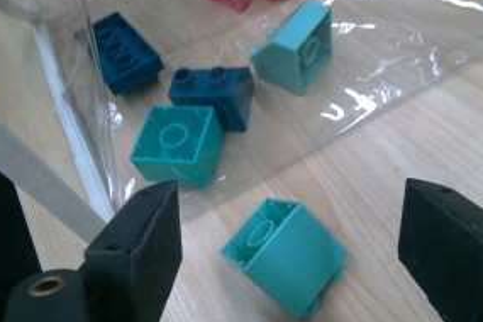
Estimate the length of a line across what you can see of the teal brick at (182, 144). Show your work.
Actual size: about 3.7 cm
Edges: (138, 139), (219, 149)
Apparent size = sqrt((219 - 138)^2 + (149 - 139)^2) = 82 px
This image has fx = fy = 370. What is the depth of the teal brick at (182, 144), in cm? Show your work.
Depth = focal length * actual size / apparent size = 370 * 3.7 / 82 = 16.7 cm
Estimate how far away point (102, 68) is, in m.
0.201
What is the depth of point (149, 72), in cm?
19.7
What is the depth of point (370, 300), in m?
0.140
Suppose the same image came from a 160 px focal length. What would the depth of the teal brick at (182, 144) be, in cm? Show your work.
Depth = focal length * actual size / apparent size = 160 * 3.7 / 82 = 7.2 cm
